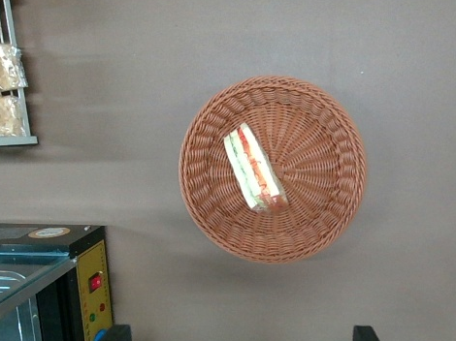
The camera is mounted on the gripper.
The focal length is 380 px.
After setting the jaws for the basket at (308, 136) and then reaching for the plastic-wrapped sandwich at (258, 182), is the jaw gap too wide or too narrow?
Too wide
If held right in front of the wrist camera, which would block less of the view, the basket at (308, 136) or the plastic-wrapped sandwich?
The plastic-wrapped sandwich
